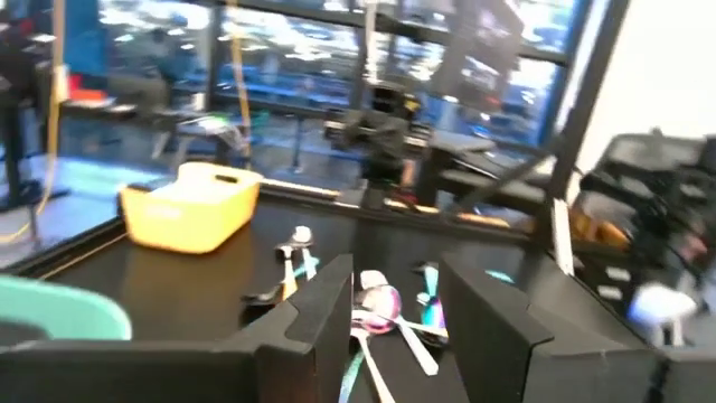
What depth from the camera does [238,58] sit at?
133.77 inches

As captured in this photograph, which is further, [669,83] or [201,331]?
[669,83]

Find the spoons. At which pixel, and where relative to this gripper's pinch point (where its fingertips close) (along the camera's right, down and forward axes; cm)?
(380,302), offset (1.2, 9.3, 30.5)

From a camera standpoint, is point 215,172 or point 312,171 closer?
point 215,172

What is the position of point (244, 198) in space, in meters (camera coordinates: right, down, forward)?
(-0.182, -0.010, 0.564)

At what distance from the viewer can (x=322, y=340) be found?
6.4 centimetres

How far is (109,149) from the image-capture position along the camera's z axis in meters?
3.312

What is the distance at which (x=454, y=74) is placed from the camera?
1.075 m

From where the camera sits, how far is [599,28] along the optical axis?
62.6cm

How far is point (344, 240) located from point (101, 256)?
0.346 m

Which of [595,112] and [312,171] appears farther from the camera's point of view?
[312,171]

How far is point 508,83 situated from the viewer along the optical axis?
1.374 metres

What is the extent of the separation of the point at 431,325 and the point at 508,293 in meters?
0.357

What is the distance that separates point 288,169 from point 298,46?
3.865 ft

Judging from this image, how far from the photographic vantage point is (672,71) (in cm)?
182.3

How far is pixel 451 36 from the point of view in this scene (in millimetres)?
991

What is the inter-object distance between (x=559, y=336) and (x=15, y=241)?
2.745 metres

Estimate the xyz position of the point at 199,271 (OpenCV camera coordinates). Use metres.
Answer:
(-0.203, 0.083, 0.453)
